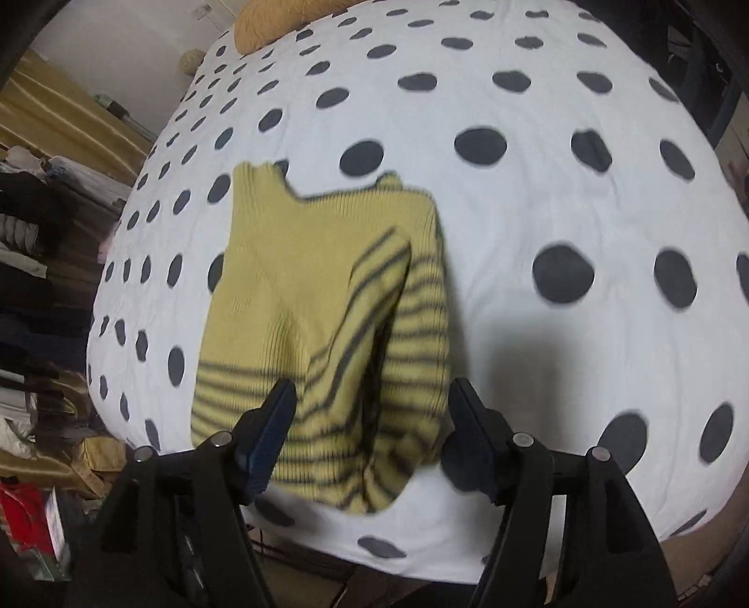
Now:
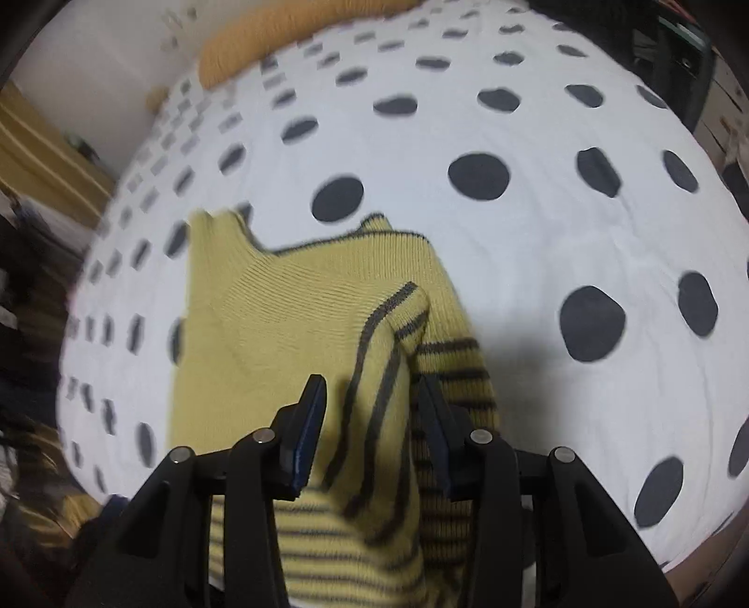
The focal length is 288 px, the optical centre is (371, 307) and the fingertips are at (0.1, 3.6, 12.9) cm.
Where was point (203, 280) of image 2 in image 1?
[243, 221]
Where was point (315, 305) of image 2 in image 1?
[332, 245]
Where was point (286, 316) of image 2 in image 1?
[308, 253]
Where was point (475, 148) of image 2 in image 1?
[481, 122]
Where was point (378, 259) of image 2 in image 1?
[386, 210]
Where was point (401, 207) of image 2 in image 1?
[413, 168]
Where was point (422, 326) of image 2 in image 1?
[410, 268]
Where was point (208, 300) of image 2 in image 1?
[245, 238]
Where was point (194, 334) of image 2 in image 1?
[230, 268]
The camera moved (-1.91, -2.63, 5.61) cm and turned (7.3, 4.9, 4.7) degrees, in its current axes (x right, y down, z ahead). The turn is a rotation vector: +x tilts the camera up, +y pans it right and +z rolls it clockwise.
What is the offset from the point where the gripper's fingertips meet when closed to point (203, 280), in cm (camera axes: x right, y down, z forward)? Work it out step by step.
In image 1: (243, 221)
Lens distortion: too large to triangulate
Depth ~ 25.8 cm
Right of the camera ~ -17.3 cm
Down from the camera ~ -2.8 cm
From the fingertips = (right, down, depth) - fingertips = (-17.3, -2.8, 25.8) - (0.1, 3.6, 12.9) = (-17.4, -6.4, 12.9) cm
Would closing now pinch that exact spot? no
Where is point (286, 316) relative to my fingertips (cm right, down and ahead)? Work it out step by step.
In image 1: (308, 253)
Lens distortion: too large to triangulate
Depth ~ 20.3 cm
Right of the camera ~ -6.2 cm
Down from the camera ~ 0.6 cm
From the fingertips = (right, down, depth) - fingertips = (-6.2, 0.6, 20.3) - (0.1, 3.6, 12.9) = (-6.3, -3.0, 7.4) cm
Would closing now pinch that exact spot? no
